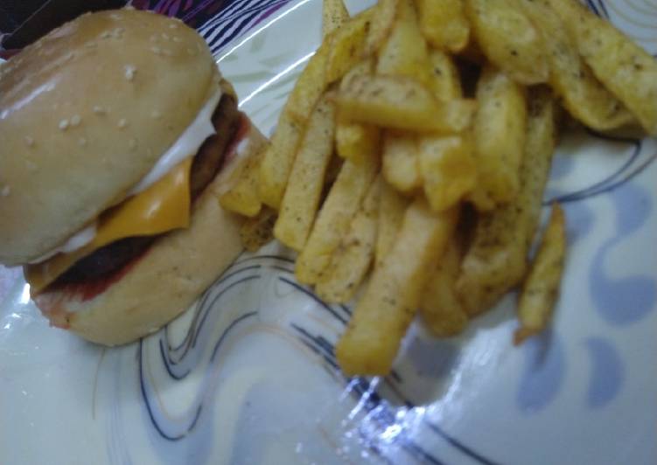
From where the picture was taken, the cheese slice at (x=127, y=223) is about 33.6 cm away.
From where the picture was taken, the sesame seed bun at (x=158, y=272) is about 35.2 cm away.
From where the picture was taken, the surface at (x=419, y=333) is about 29.2 cm away.
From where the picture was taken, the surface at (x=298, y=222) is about 30.8 cm away.
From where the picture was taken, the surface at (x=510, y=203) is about 27.0 cm away.
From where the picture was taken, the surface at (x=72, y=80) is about 32.8 cm away.
